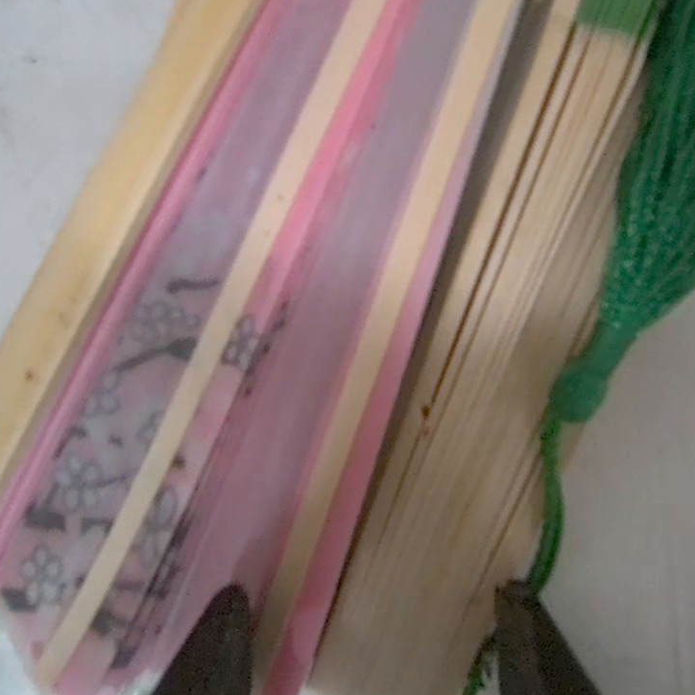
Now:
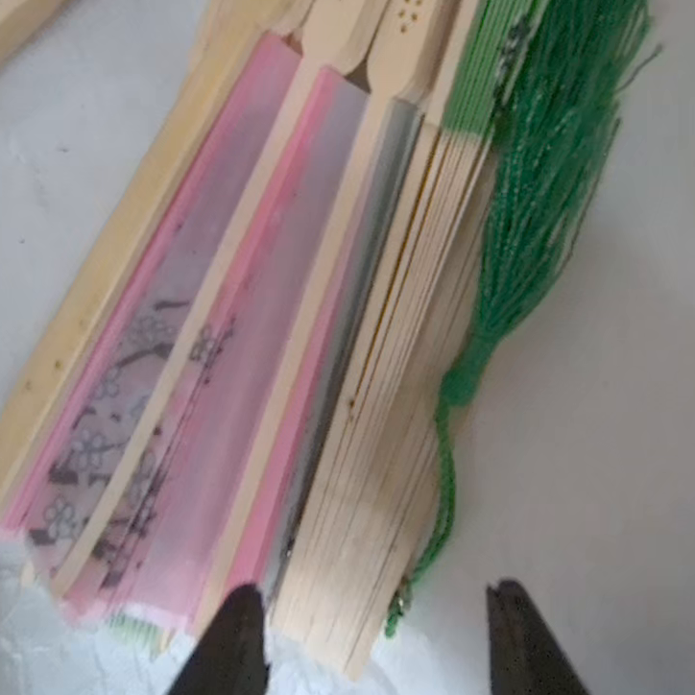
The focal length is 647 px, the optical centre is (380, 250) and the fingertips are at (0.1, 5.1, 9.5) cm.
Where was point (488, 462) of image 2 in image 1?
[611, 491]
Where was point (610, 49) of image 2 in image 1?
out of view
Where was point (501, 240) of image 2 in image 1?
[657, 189]
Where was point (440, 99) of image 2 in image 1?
out of view
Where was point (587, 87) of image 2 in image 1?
out of view
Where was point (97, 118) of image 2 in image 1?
[78, 17]
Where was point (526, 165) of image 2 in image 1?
out of view
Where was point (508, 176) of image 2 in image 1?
[671, 94]
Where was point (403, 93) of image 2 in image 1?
out of view
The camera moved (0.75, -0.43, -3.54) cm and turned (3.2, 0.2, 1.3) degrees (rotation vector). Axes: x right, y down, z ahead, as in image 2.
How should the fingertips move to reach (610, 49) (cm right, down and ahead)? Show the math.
In image 1: out of view, so can't triangulate
Estimated depth ≈ 12.3 cm
Right of the camera ≈ 4.4 cm
Down from the camera ≈ -3.6 cm
From the fingertips = (right, down, depth) - fingertips = (4.4, -3.6, 12.3) - (0.1, 5.1, 9.5) = (4.3, -8.7, 2.8) cm
Between the fingers? no
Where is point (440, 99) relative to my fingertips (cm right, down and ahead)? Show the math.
In image 1: out of view, so can't triangulate
Estimated depth ≈ 11.7 cm
Right of the camera = (x - centre x) * depth / focal length = (440 - 380) * 11.7 / 647 = 1.1 cm
Down from the camera = (y - centre y) * depth / focal length = (99 - 250) * 11.7 / 647 = -2.7 cm
From the fingertips = (right, down, depth) - fingertips = (1.1, -2.7, 11.7) - (0.1, 5.1, 9.5) = (1.0, -7.8, 2.2) cm
Between the fingers? no
